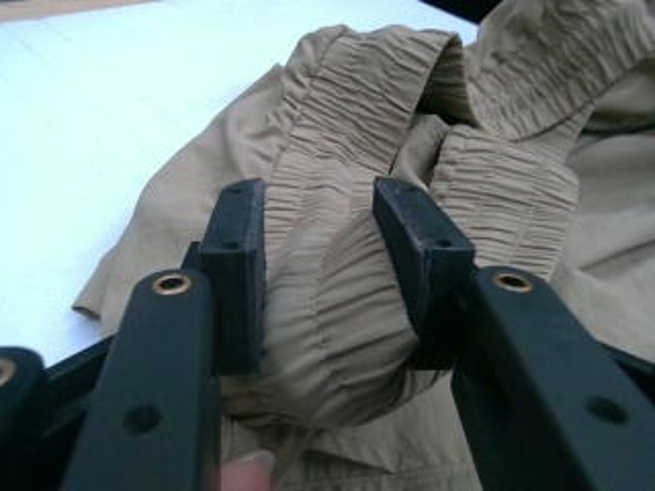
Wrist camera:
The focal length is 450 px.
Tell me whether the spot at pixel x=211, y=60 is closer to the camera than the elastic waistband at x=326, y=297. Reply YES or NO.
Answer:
NO
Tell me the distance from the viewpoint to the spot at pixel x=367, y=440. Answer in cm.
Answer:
Around 14.5 centimeters
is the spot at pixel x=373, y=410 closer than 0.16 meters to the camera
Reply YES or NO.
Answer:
YES
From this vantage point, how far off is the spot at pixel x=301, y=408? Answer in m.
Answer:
Around 0.097 meters
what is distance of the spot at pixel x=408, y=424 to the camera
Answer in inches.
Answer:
Around 6.0 inches
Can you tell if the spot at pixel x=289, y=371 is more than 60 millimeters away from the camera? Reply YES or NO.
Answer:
YES
